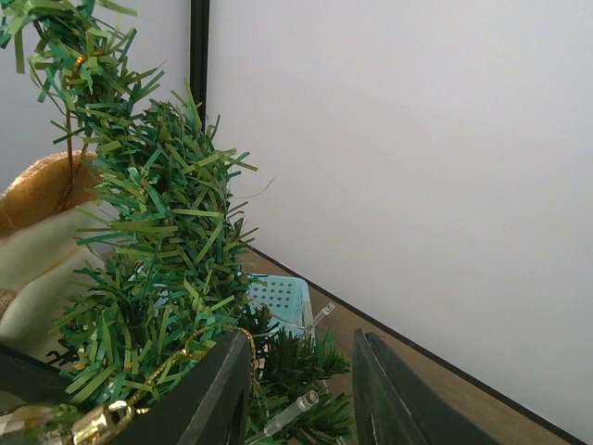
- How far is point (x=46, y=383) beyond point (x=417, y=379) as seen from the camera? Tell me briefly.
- Just about 2.4 inches.
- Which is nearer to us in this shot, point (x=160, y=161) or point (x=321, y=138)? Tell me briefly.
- That would be point (x=160, y=161).
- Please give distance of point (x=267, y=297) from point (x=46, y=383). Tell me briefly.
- About 21.6 inches, straight-line.
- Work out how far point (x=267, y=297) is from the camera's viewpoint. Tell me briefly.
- Approximately 26.3 inches.
